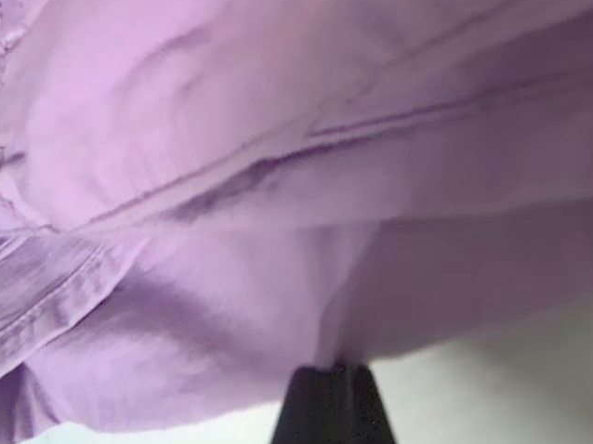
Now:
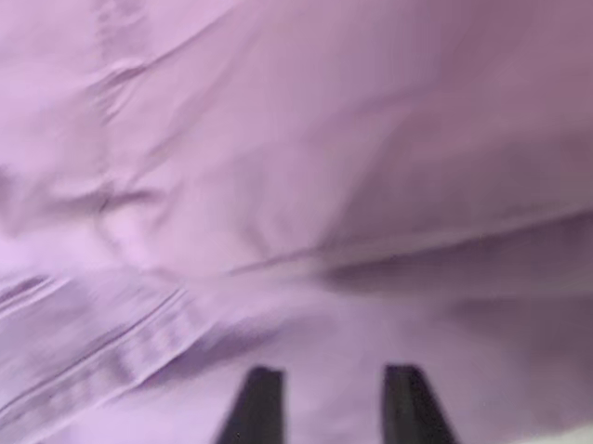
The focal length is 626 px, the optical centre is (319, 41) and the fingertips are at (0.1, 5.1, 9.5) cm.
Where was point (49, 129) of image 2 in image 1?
out of view
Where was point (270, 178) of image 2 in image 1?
[97, 130]
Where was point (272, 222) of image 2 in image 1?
[107, 172]
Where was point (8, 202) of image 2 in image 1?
out of view
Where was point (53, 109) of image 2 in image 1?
out of view
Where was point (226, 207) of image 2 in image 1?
[67, 162]
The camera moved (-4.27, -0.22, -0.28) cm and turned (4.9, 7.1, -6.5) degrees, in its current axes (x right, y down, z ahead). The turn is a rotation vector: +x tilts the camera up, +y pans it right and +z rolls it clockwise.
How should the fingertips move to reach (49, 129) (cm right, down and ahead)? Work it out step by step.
In image 1: out of view, so can't triangulate
Estimated depth: about 14.8 cm
Right of the camera: about -6.4 cm
Down from the camera: about 1.9 cm
Offset = (right, down, depth) - fingertips = (-6.4, 1.9, 14.8) - (0.1, 5.1, 9.5) = (-6.5, -3.2, 5.3) cm
If I closed now, would that point be between the fingertips? no
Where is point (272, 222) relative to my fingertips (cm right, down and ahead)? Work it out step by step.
In image 1: (107, 172)
Lens distortion: small
Corrected for the turn = (107, 172) rotated by (-4.9, -7.1, 6.5) degrees = (-7, 206)
Disparity in x = -7 - 272 = -279 px
Pixels from centre = -7 - 319 = -326 px
Depth = (focal length * move right - pixels from centre * move ahead) / disparity = (626 * (-4.27) - (-326) * (-0.28)) / (-279) = (-2673.02 - 91.28) / (-279) = -2764.3 / (-279) = 9.9 cm
Right of the camera: about -0.7 cm
Down from the camera: about 2.7 cm
Offset = (right, down, depth) - fingertips = (-0.7, 2.7, 9.9) - (0.1, 5.1, 9.5) = (-0.8, -2.4, 0.4) cm
If I closed now, would that point be between the fingertips? no
